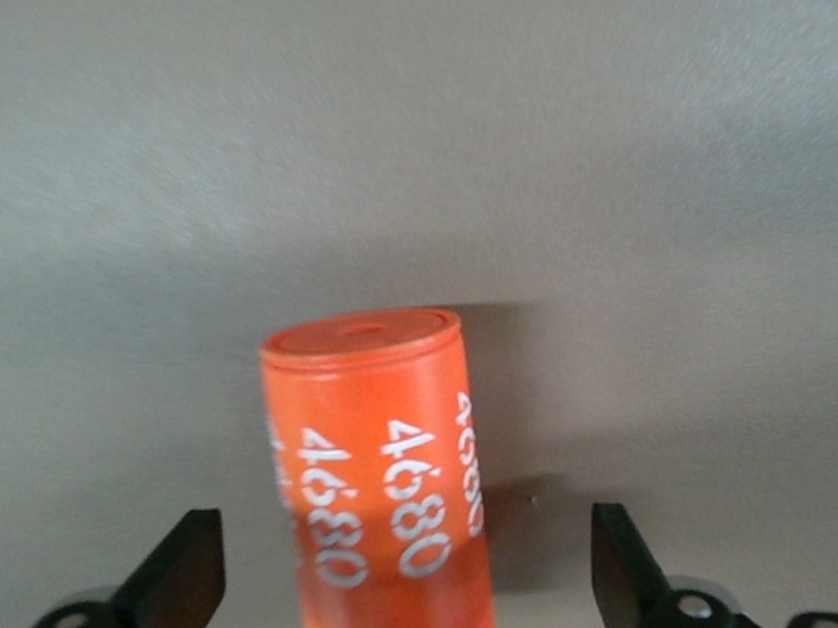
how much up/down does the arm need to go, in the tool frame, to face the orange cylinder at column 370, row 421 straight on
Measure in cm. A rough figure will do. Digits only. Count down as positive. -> -4
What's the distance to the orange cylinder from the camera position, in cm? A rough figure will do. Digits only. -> 13
